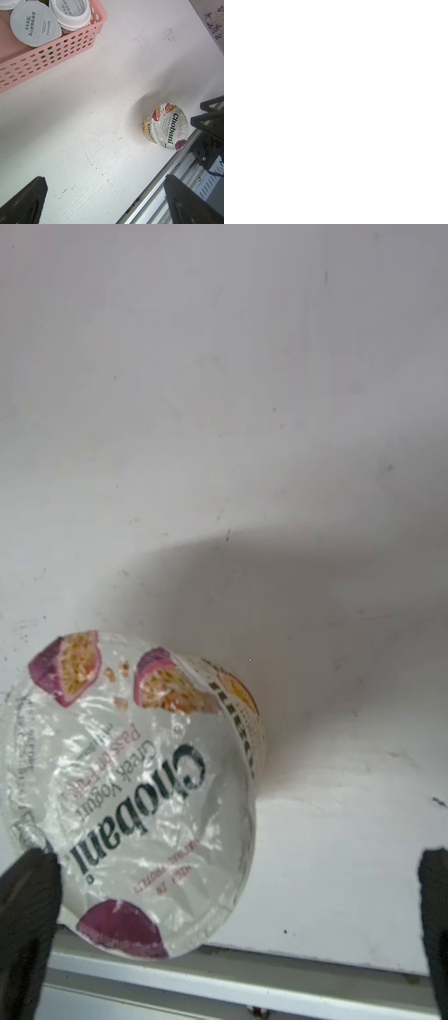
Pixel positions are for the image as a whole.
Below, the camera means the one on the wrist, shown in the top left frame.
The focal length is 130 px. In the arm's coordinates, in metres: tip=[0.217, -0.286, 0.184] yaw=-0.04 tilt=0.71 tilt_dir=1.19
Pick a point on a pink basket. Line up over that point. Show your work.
Pink basket: pixel (7, 73)
Spot straight below the gripper: (83, 152)
Offset right in the image ≈ -0.127 m
Offset up in the image ≈ 0.122 m
Image right, in the arm's axes = (cos(yaw), sin(yaw)) = (cos(-0.04), sin(-0.04)) = (0.999, -0.040)
Image up, in the arm's axes = (-sin(yaw), cos(yaw)) = (0.040, 0.999)
Move = offset right * image right + offset up * image up = -0.127 * (0.999, -0.040) + 0.122 * (0.040, 0.999) = (-0.122, 0.127) m
New position = tip + move = (0.217, -0.286) + (-0.122, 0.127) = (0.095, -0.159) m
Distance to move = sqrt((-0.122)^2 + 0.127^2) = 0.176 m
Lined up before the move (within 0.02 m)? 0.176 >= 0.02, so no
